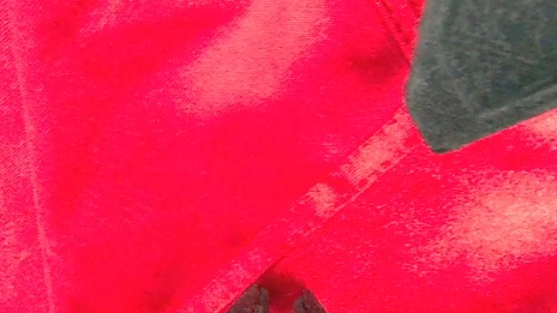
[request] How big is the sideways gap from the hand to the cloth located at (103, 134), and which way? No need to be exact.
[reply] For the cloth located at (103, 134): 4 centimetres to the left.
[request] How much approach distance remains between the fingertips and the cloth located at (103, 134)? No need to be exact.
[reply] Approximately 2 centimetres.
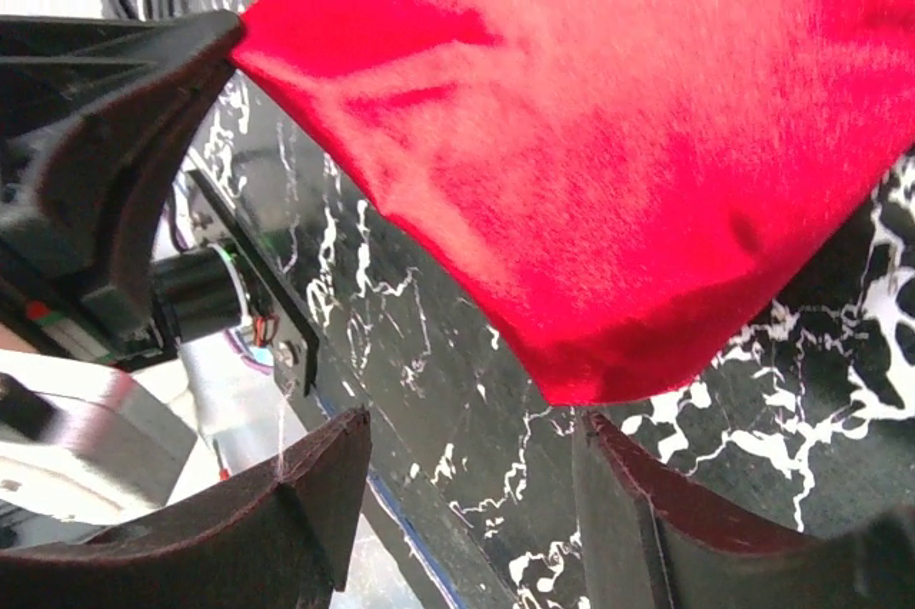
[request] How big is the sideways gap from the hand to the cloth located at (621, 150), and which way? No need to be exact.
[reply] For the cloth: 4 centimetres to the right.
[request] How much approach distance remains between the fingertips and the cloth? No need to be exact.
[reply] Approximately 6 centimetres.
